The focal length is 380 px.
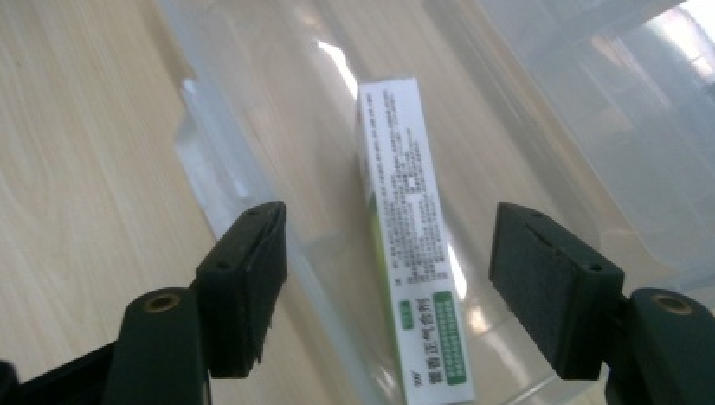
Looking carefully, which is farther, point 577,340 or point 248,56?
point 248,56

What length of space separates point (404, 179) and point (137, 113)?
21.5 centimetres

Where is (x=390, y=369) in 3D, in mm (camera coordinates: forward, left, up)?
(240, -21, -107)

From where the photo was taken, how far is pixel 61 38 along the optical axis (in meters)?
0.28

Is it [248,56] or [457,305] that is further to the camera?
[248,56]

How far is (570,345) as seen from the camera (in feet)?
0.23

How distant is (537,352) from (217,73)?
0.29 meters

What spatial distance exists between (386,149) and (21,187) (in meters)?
0.26

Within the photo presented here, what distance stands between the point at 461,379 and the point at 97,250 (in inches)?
9.51

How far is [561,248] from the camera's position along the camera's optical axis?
0.07 metres

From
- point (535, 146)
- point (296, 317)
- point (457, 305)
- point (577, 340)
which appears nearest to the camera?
point (577, 340)

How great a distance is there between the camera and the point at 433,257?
0.16 metres

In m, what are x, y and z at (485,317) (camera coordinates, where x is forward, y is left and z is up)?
(0.247, -0.084, -0.075)

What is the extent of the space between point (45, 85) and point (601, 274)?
35.5cm

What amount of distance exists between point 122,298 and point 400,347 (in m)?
0.20

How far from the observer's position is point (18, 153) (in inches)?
10.34

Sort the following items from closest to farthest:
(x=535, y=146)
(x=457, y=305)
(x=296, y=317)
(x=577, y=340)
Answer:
(x=577, y=340) < (x=457, y=305) < (x=296, y=317) < (x=535, y=146)

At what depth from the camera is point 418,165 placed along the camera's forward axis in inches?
6.47

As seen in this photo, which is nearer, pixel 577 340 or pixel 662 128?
pixel 577 340

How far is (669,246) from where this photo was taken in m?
0.26

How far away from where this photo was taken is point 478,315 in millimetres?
247

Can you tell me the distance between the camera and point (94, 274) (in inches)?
9.73

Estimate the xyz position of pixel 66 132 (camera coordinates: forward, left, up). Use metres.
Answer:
(0.266, 0.209, 0.050)
